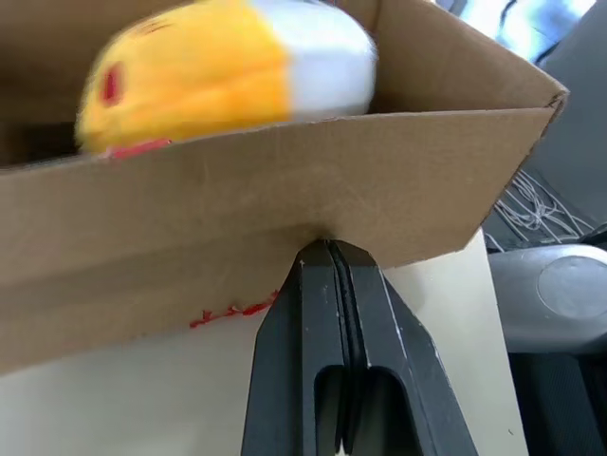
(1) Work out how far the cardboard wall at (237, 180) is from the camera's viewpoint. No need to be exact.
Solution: 7 centimeters
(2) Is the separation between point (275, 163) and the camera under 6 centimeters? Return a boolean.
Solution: False
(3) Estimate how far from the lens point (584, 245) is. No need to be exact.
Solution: 33 centimeters
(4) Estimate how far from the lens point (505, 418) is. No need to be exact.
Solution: 14 centimeters
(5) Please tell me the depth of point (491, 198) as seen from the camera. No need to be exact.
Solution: 11 centimeters
